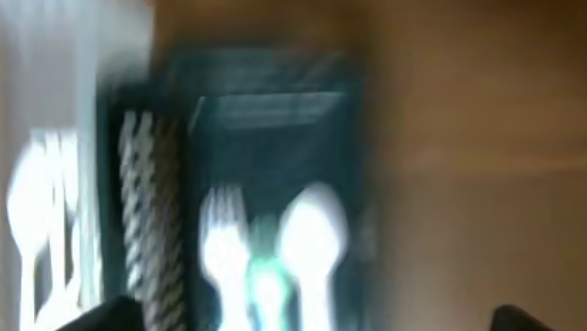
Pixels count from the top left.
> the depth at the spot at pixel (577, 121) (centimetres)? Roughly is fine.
26 centimetres
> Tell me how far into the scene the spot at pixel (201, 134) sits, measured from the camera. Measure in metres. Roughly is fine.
0.29 metres
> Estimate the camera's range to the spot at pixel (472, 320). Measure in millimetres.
277 millimetres
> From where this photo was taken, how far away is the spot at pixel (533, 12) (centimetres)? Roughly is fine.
26 centimetres
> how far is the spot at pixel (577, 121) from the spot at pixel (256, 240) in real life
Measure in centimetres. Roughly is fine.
20 centimetres
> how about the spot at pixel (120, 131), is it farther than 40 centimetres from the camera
nope
